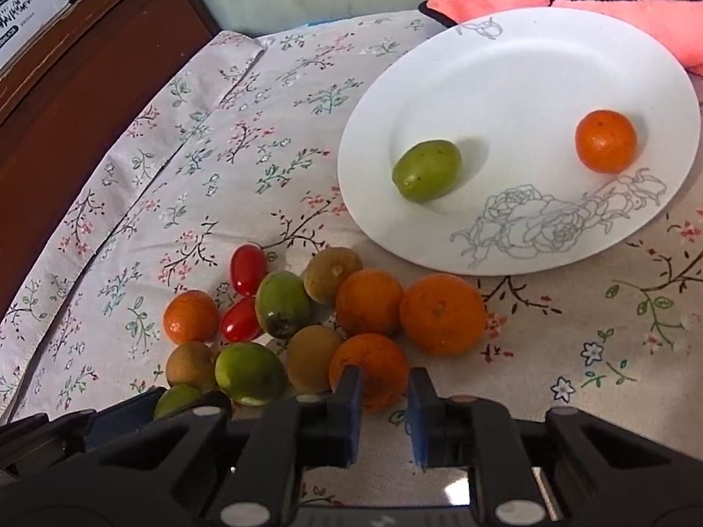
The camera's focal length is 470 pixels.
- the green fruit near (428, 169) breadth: 3.5 cm
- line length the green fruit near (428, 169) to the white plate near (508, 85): 9.2 cm
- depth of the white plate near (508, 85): 25.9 cm
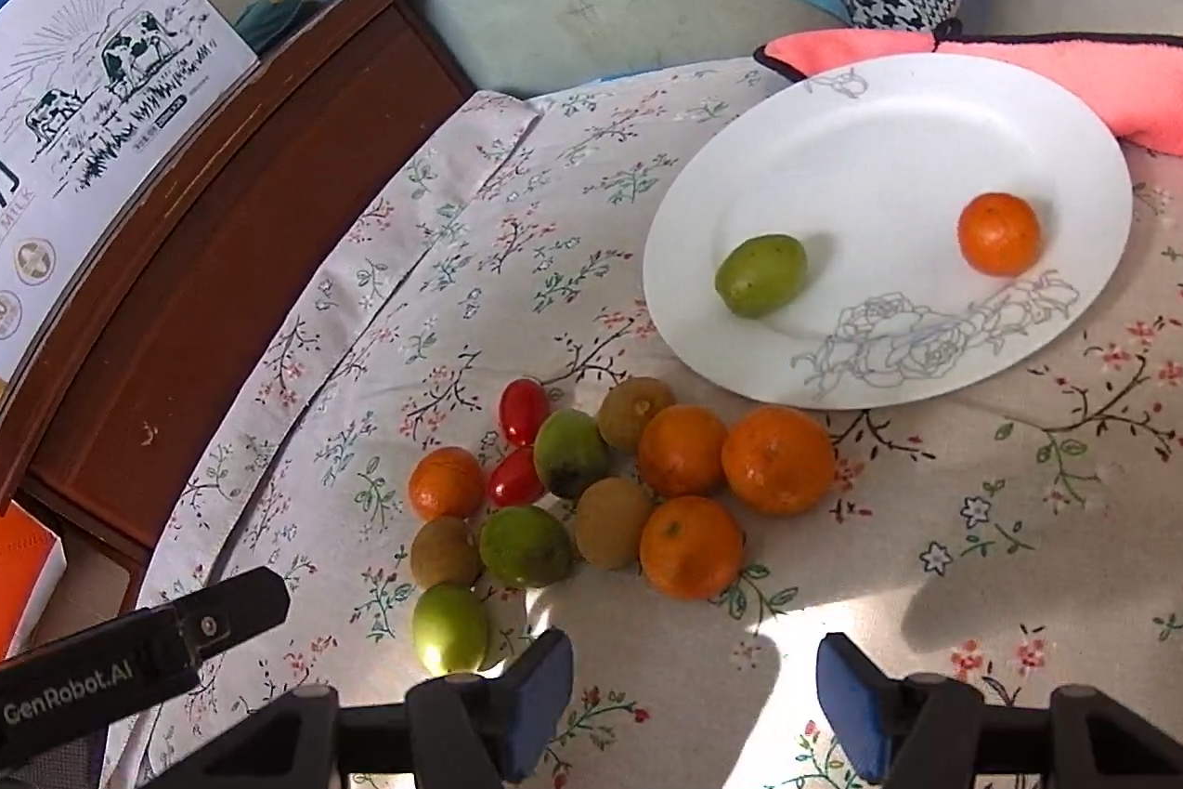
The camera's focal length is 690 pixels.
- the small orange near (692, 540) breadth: 3.1 cm
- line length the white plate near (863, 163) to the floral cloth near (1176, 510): 19.6 cm
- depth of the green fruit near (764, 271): 23.9 cm
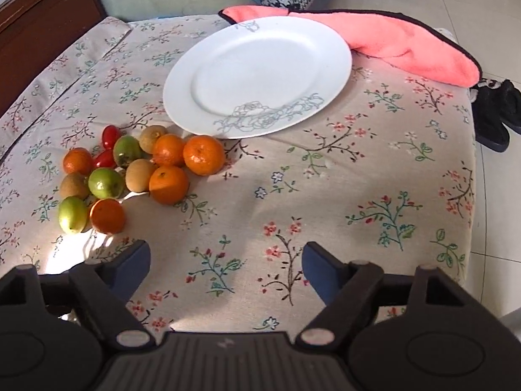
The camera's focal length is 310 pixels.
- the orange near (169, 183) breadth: 3.1 cm
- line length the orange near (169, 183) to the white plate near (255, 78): 15.3 cm
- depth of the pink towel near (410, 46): 26.0 cm
